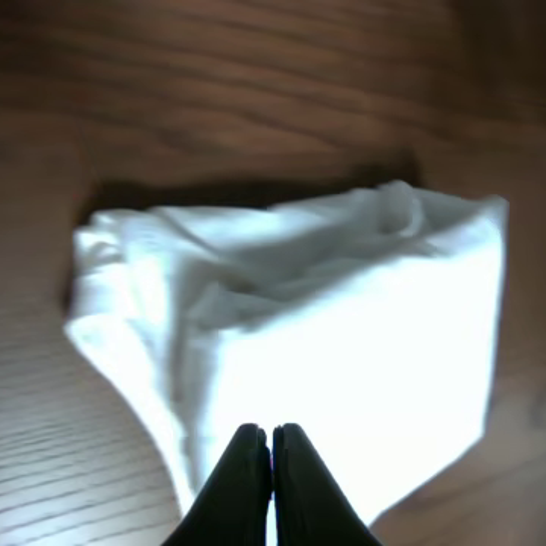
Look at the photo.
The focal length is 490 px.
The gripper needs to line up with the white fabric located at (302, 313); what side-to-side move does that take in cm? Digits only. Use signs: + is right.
1.3

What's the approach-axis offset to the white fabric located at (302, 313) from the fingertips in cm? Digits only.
9.5

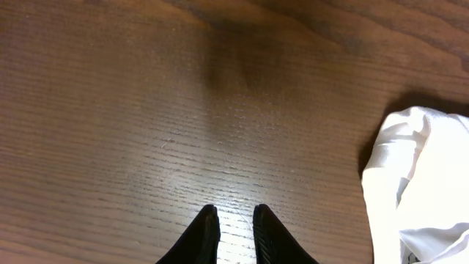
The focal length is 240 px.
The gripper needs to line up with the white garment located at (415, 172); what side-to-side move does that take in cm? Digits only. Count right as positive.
11.5

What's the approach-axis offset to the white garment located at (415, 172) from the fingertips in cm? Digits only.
5.3

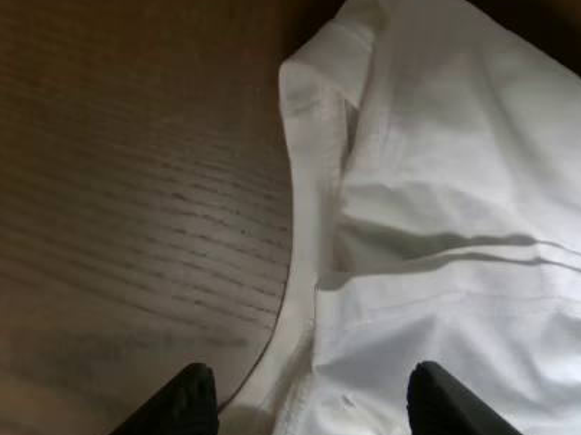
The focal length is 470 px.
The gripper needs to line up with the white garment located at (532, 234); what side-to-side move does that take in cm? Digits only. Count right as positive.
8.2

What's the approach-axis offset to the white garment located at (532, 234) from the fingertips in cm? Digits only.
8.3

